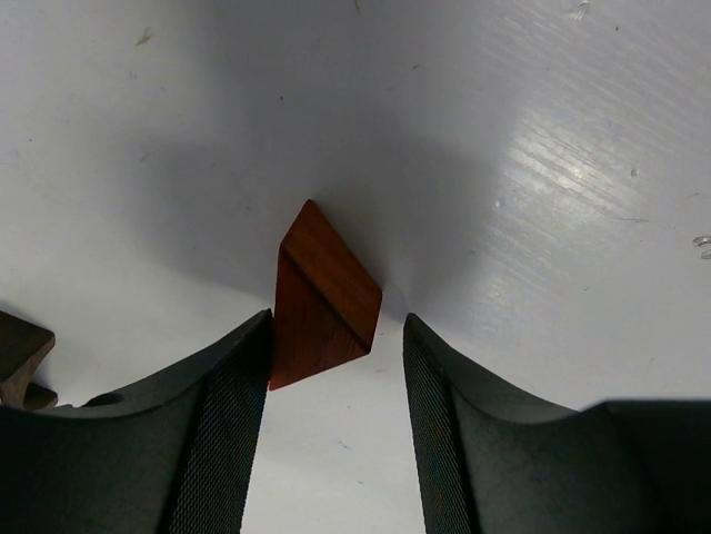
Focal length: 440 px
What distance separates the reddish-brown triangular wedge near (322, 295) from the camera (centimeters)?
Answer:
Estimated at 11.9 cm.
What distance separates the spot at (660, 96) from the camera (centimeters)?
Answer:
Estimated at 10.3 cm.
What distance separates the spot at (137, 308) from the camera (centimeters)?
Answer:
Estimated at 17.7 cm.
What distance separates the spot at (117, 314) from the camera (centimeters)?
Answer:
Estimated at 18.1 cm.
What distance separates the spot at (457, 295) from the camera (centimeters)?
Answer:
Estimated at 14.6 cm.
